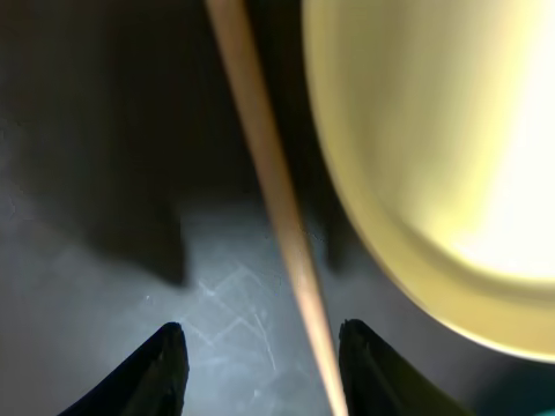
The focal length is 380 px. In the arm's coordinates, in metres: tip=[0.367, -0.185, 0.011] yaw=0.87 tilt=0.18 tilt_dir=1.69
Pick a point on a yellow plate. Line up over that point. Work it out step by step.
Yellow plate: pixel (463, 151)
Spot straight below the gripper: (247, 308)
Gap right in the image ≈ 0.055 m
Gap up in the image ≈ 0.046 m
Image right, in the arm's axes = (cos(yaw), sin(yaw)) = (cos(0.87), sin(0.87)) = (0.645, 0.764)
Image up, in the arm's axes = (-sin(yaw), cos(yaw)) = (-0.764, 0.645)
Move = gap right × image right + gap up × image up = 0.055 × (0.645, 0.764) + 0.046 × (-0.764, 0.645) = (0.000, 0.072) m
New position = tip + move = (0.367, -0.185) + (0.000, 0.072) = (0.367, -0.113) m
Distance to move = √(0.000² + 0.072²) = 0.072 m
Already lined up (within 0.02 m)? 0.072 ≥ 0.02, so no
